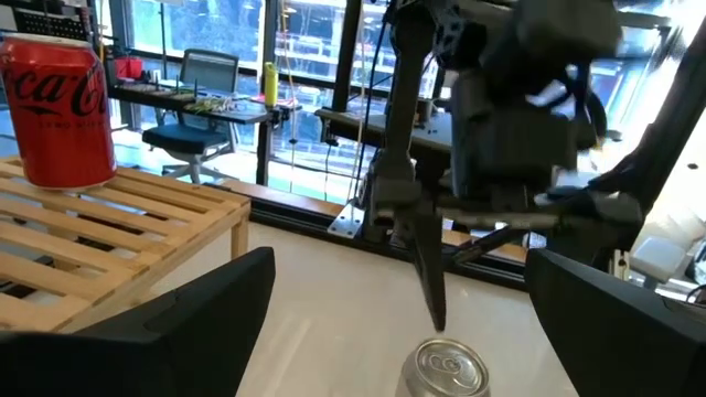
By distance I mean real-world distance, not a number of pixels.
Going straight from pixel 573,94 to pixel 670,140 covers 33.8 centimeters.
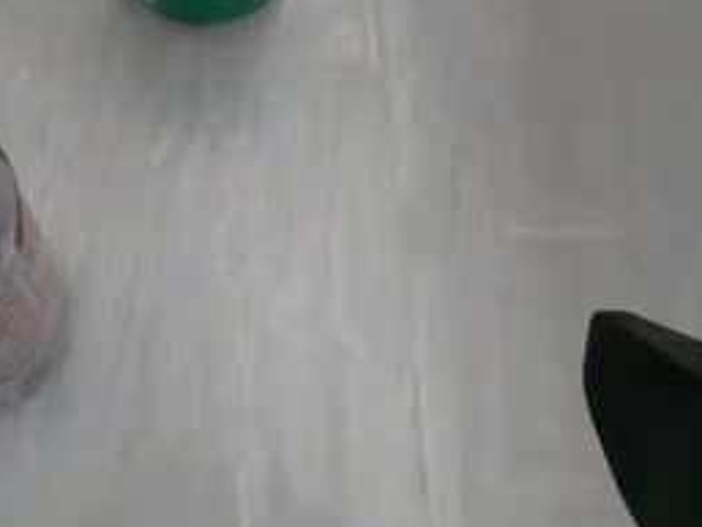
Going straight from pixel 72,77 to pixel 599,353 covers 24.4 centimeters.
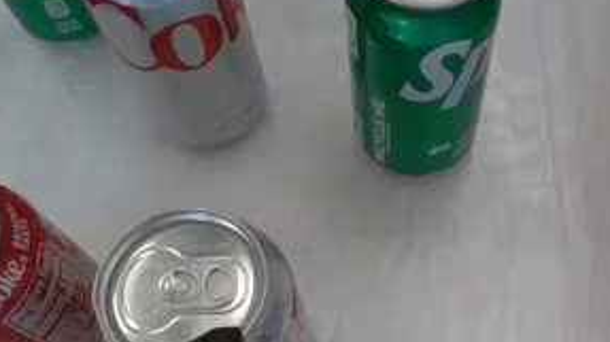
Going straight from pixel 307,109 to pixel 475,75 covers 12.5 centimeters.
